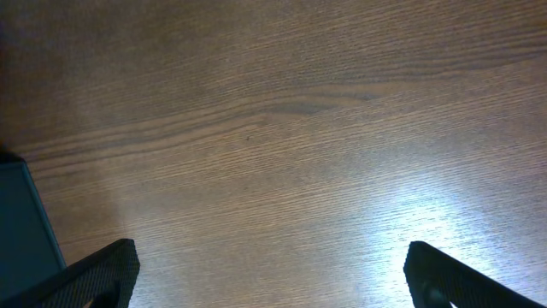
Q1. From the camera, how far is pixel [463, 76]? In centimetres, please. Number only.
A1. 23.8

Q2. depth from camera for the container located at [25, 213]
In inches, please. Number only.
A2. 10.1

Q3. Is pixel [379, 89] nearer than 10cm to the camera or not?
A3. no

